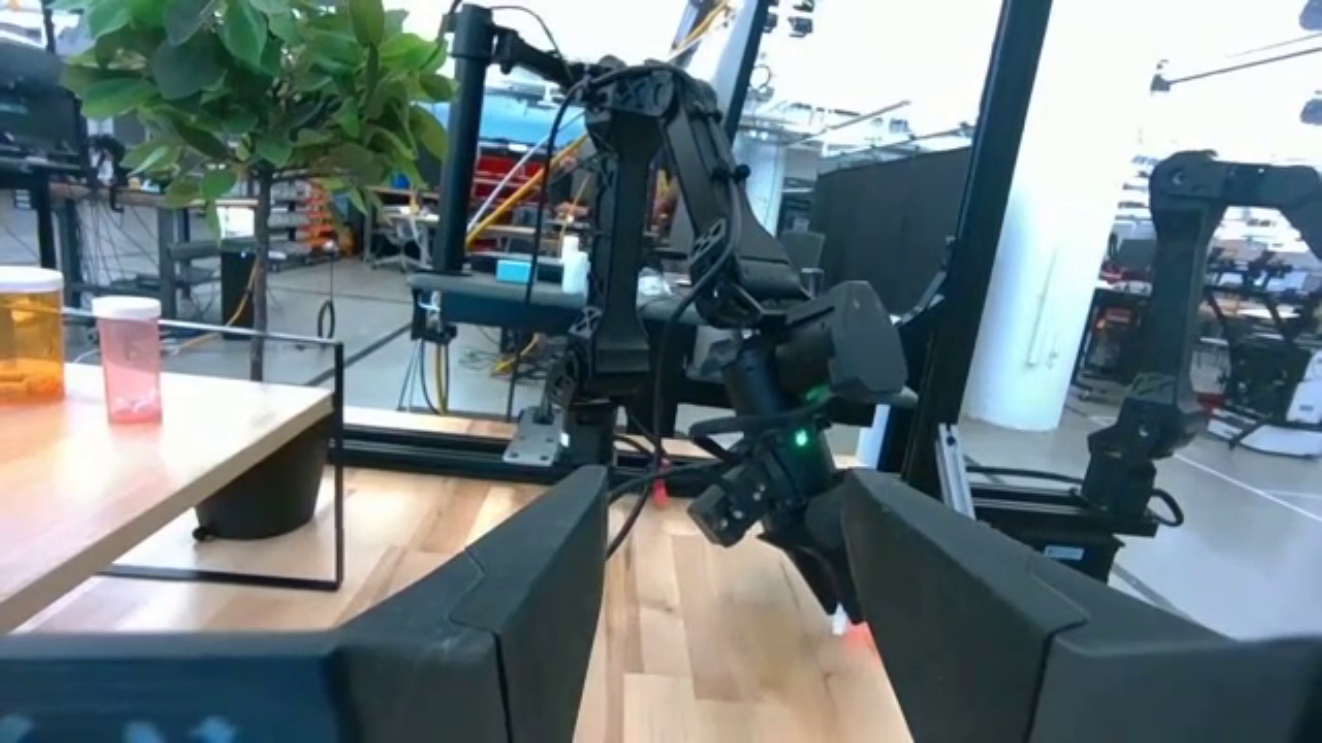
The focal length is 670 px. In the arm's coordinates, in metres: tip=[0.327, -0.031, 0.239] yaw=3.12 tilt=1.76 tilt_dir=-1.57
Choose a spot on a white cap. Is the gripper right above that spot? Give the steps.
White cap: pixel (25, 279)
Where the gripper would land: below the picture
Offset right in the picture ≈ -0.342 m
Offset up in the picture ≈ 0.241 m
Picture right, in the arm's axes = (cos(yaw), sin(yaw)) = (cos(3.12), sin(3.12)) = (-1.000, 0.022)
Picture up, in the arm's axes = (-sin(yaw), cos(yaw)) = (-0.022, -1.000)
Move = offset right × picture right + offset up × picture up = -0.342 × (-1.000, 0.022) + 0.241 × (-0.022, -1.000) = (0.337, -0.249) m
Target = tip + move = (0.327, -0.031) + (0.337, -0.249) = (0.664, -0.280) m
Distance to move = √(0.337² + (-0.249)²) = 0.419 m
Lined up (within 0.02 m)? 0.419 ≥ 0.02, so no
